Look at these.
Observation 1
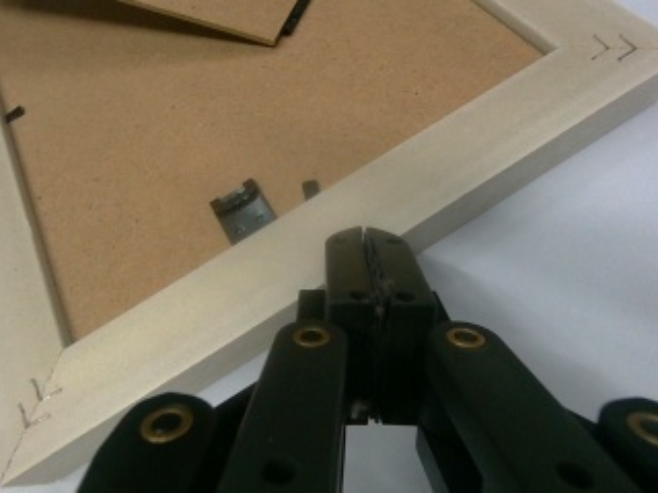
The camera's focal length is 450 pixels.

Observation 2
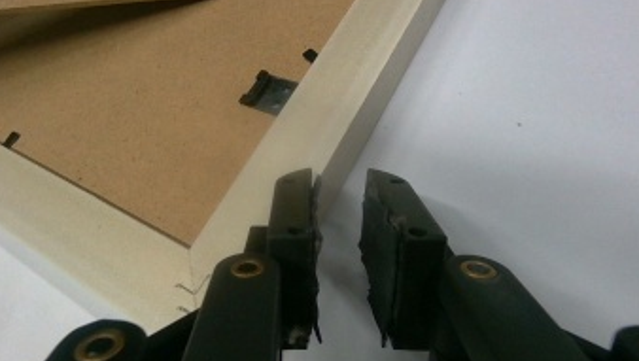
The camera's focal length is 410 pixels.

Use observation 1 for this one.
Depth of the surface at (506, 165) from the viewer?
Close to 11.3 centimeters.
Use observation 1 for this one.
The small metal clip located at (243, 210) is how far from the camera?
Maybe 13.5 centimeters.
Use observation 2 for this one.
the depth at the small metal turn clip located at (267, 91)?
13.0 centimeters or so.
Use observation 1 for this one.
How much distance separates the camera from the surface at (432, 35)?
Around 13.9 centimeters.
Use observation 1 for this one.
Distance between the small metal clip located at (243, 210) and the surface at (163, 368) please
The distance is about 5.6 centimeters.
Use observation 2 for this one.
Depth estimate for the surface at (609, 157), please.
It's 11.9 centimeters away.
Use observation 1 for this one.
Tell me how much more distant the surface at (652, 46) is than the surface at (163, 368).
2.8 centimeters behind.
